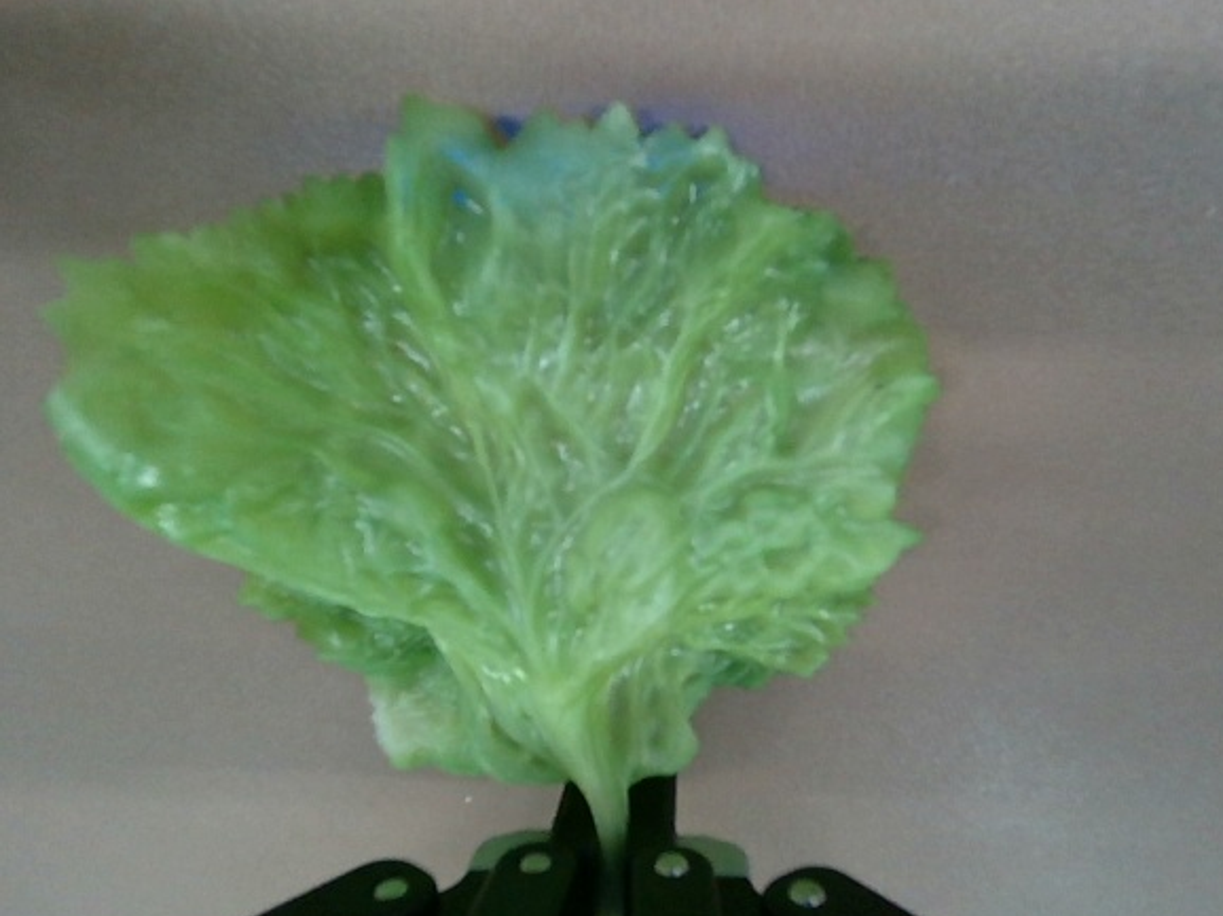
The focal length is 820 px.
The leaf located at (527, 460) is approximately 102 mm in width.
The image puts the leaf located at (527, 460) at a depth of 103 mm.
